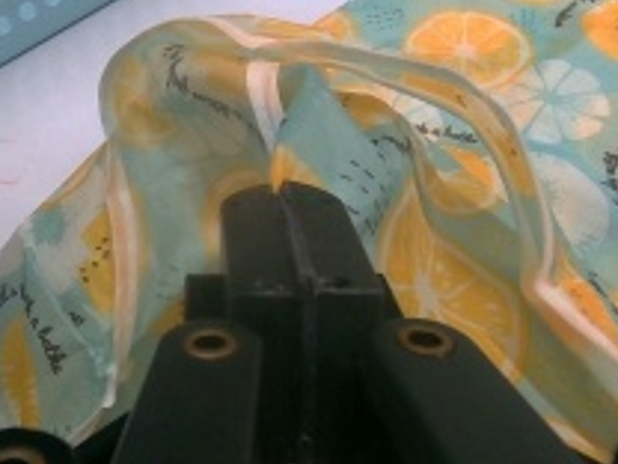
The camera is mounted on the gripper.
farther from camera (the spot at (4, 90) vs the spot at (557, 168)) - the spot at (4, 90)
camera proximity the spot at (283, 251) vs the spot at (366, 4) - the spot at (283, 251)
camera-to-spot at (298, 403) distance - 8.4 centimeters
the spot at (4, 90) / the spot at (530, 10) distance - 25.2 centimeters
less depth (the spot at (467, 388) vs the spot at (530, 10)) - the spot at (467, 388)
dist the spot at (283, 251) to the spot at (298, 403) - 2.1 centimeters
